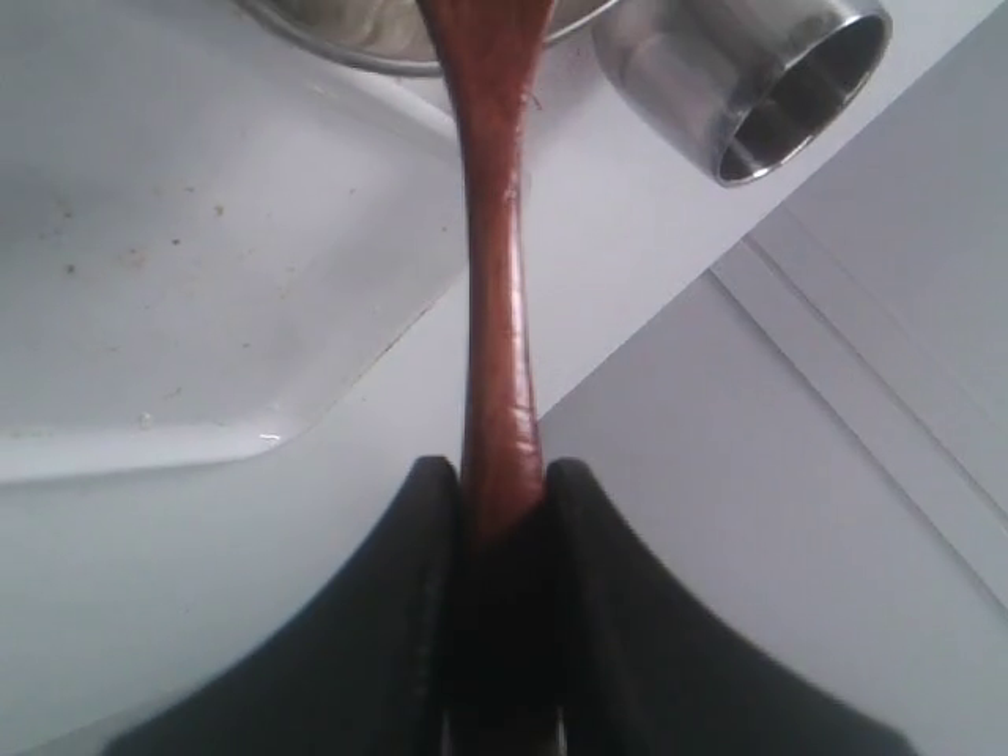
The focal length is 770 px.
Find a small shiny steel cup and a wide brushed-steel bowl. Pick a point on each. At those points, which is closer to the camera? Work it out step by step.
Small shiny steel cup: at (741, 82), depth ~ 24.0 cm
Wide brushed-steel bowl: at (337, 30), depth ~ 14.4 cm
Depths: 14.4 < 24.0
Answer: wide brushed-steel bowl
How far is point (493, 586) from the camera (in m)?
0.10
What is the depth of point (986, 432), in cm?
91.1
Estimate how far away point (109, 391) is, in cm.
28.5
